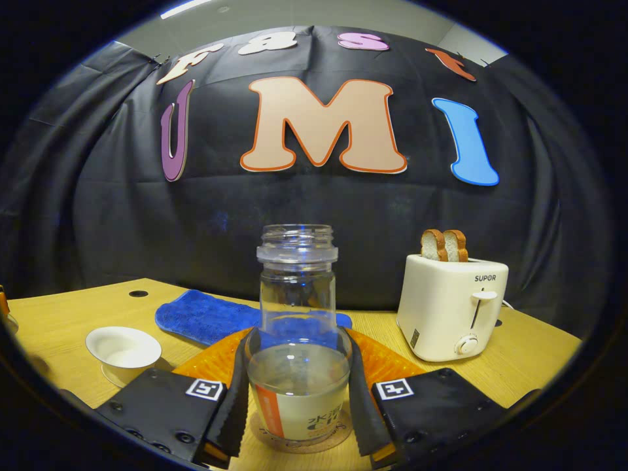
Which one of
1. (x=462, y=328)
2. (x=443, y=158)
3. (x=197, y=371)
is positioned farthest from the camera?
(x=443, y=158)

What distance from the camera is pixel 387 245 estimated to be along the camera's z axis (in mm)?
456

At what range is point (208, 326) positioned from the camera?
0.883ft

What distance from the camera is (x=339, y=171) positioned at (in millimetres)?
455

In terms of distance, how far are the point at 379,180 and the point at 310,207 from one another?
0.176 metres

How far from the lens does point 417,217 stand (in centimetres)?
44.8

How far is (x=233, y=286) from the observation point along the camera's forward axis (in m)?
0.488

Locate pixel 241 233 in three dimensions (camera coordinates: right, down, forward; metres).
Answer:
(-0.173, -0.005, 0.476)

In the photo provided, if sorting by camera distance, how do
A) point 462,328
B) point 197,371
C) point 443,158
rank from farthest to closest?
point 443,158 > point 462,328 > point 197,371

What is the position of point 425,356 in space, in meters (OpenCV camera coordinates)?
(0.178, 0.210, 0.241)

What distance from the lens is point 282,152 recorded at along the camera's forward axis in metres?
0.456

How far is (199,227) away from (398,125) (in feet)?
1.919

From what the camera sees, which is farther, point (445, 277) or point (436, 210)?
point (436, 210)

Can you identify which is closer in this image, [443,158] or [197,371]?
[197,371]

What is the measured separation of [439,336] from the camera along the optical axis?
23.6cm

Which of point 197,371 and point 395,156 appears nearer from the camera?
point 197,371

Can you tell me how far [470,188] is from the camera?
432mm

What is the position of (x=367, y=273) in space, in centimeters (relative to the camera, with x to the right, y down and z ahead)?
(12.6, 9.8, 46.4)

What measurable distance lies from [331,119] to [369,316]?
544mm

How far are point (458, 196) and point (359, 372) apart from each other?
53.4cm

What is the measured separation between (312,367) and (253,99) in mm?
648

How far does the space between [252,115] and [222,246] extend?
404mm

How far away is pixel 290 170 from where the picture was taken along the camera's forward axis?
461mm
